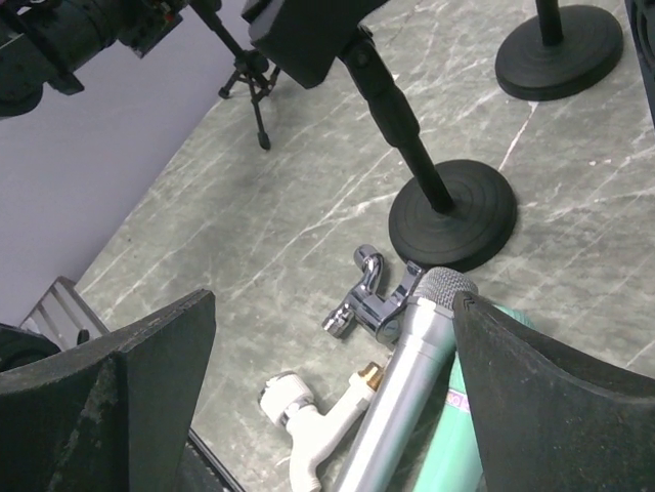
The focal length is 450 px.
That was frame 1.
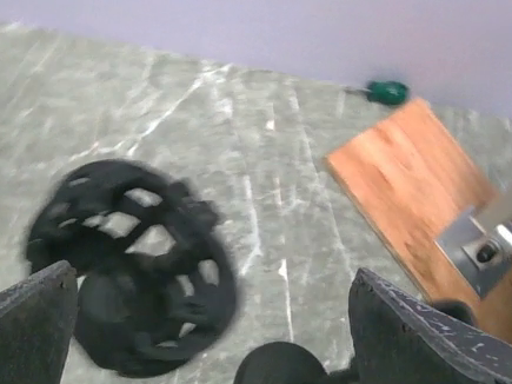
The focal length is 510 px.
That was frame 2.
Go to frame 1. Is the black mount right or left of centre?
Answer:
Right.
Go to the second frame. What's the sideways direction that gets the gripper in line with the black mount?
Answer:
Left.
